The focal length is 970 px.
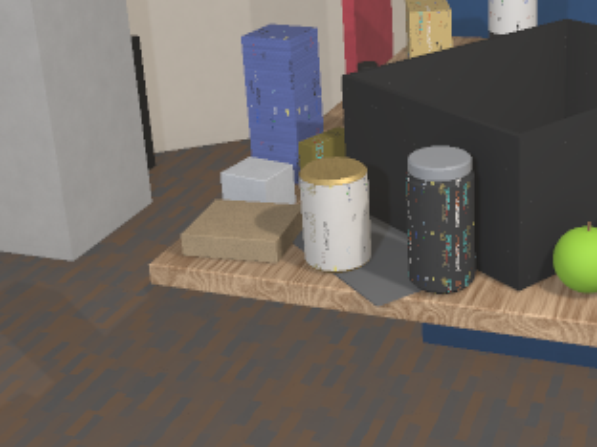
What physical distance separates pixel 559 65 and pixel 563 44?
0.031m

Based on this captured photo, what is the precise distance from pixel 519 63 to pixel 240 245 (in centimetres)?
48.9

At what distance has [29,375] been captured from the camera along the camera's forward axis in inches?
92.01

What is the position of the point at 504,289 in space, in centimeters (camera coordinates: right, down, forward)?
(21.5, 6.9, 101.3)

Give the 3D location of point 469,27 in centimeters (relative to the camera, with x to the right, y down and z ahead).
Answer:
(35.0, -40.0, 194.5)

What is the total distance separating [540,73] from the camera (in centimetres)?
134.4

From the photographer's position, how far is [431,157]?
0.976 metres

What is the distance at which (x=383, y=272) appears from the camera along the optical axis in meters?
1.063

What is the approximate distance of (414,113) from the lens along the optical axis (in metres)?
1.062

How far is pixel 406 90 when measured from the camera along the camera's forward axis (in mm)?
1217

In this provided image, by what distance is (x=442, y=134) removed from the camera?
3.379 feet

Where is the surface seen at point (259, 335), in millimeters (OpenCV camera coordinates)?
(-91, 268, 2408)

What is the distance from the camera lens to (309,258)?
42.48 inches

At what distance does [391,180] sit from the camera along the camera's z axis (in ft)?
3.733
